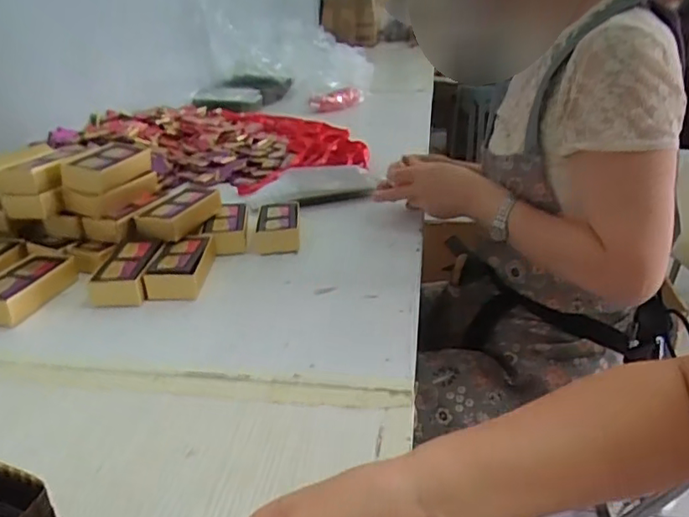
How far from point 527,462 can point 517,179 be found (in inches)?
19.30

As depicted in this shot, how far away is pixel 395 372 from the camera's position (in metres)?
0.508

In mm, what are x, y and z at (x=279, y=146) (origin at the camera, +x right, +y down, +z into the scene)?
(-138, -238, 1204)

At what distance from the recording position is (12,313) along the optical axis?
1.942ft

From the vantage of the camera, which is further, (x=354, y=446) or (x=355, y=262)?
(x=355, y=262)

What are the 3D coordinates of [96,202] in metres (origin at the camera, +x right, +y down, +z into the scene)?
(-0.309, -0.070, 0.706)

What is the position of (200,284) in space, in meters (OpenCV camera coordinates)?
(-0.163, 0.029, 0.643)

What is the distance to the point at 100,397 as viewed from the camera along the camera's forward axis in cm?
48.6

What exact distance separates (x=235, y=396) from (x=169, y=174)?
2.189ft

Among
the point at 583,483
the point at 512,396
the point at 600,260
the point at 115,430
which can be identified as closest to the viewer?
the point at 583,483

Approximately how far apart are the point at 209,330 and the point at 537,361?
44.2 centimetres

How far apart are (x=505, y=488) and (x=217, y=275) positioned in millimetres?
477

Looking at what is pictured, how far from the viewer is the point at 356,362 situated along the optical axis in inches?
20.51

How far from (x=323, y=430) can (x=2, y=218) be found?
0.548 metres

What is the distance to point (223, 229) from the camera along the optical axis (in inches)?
29.35

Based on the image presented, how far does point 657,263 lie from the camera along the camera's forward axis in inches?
24.28

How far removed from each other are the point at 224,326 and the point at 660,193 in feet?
1.552

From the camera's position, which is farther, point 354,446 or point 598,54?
point 598,54

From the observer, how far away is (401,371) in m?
0.507

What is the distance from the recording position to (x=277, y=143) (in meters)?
1.226

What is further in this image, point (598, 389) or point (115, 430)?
point (115, 430)

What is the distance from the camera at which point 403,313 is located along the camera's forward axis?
0.601 m

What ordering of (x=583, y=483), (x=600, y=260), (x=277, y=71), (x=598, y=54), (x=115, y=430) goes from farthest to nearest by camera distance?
1. (x=277, y=71)
2. (x=600, y=260)
3. (x=598, y=54)
4. (x=115, y=430)
5. (x=583, y=483)
